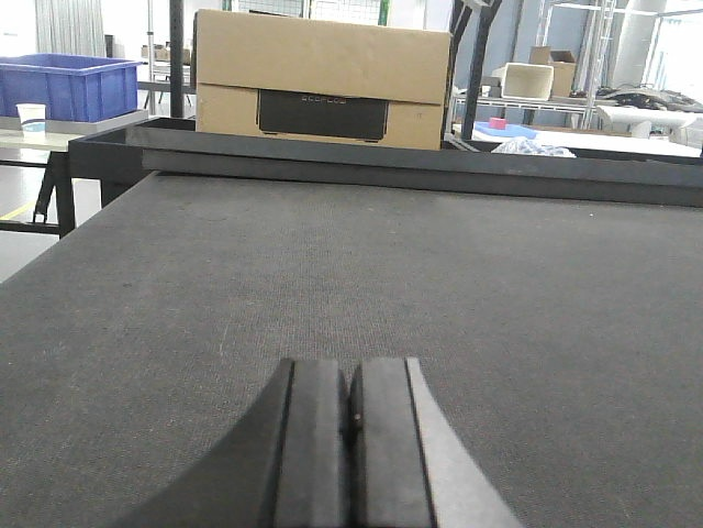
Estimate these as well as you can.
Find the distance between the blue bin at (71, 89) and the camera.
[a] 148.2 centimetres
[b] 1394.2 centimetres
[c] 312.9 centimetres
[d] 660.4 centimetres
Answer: [a] 148.2 centimetres
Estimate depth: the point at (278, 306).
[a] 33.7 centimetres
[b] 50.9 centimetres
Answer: [b] 50.9 centimetres
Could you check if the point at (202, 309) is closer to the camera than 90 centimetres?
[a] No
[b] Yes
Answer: [b] Yes
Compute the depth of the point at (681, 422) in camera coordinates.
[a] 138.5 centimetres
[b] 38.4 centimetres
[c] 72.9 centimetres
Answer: [b] 38.4 centimetres
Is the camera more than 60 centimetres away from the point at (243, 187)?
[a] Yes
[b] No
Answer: [a] Yes
